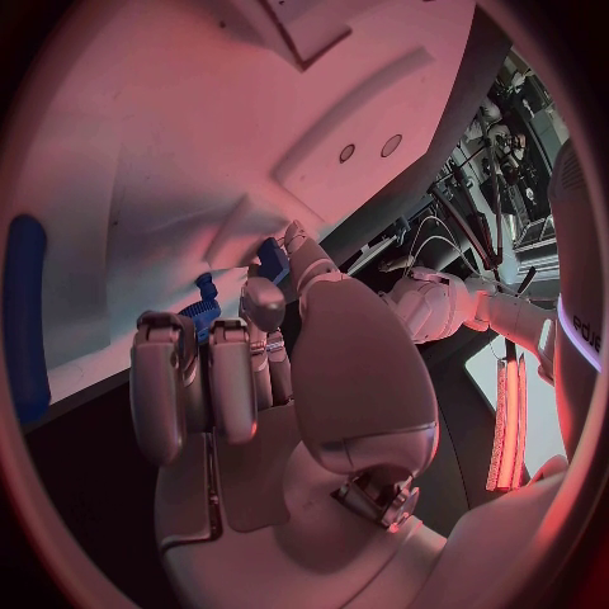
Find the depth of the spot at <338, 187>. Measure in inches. approx. 4.8 inches
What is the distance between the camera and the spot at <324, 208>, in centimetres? approx. 13.8 centimetres
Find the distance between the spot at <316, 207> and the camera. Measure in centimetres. approx. 12.8 centimetres
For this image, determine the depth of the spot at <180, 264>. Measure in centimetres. approx. 9.4 centimetres
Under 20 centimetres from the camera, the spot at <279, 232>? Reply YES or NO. YES
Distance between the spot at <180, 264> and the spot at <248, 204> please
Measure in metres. approx. 0.054 metres
